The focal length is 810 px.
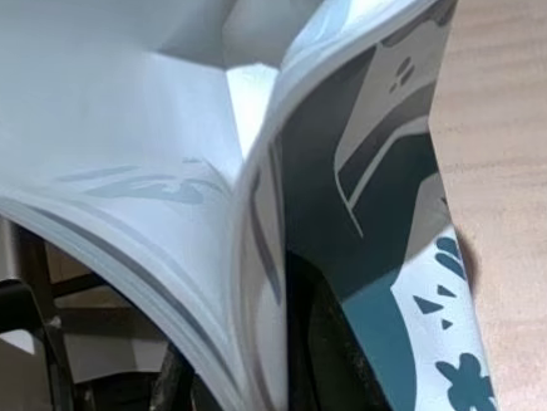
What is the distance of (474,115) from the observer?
0.340m

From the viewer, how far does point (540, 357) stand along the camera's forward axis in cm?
29.8

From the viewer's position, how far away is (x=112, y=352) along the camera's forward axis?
865 millimetres

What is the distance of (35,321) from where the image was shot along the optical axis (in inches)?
19.99
